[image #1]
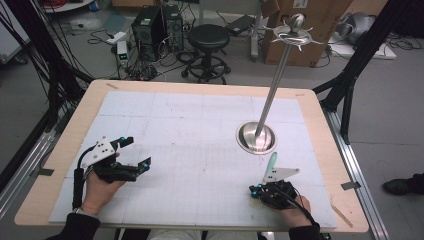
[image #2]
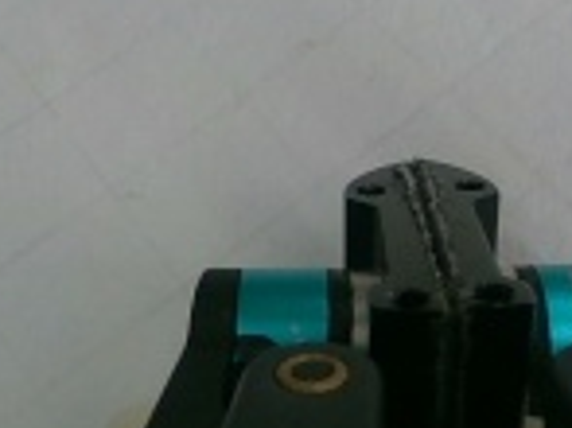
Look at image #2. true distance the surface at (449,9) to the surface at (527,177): 3.1 centimeters
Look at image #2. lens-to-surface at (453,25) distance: 12.9 centimeters
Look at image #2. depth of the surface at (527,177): 11.7 centimeters
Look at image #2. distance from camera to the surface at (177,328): 11.5 centimeters
